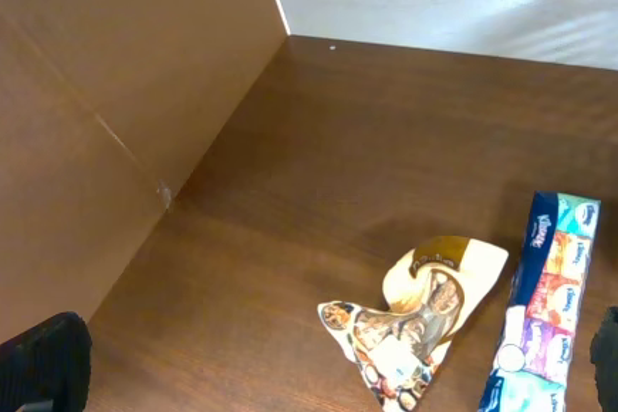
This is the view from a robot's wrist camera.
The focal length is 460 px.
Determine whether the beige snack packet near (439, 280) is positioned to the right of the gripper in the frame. yes
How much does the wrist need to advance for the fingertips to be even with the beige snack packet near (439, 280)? 0.345 m
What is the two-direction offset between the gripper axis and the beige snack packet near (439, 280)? right 0.086 m, down 0.265 m
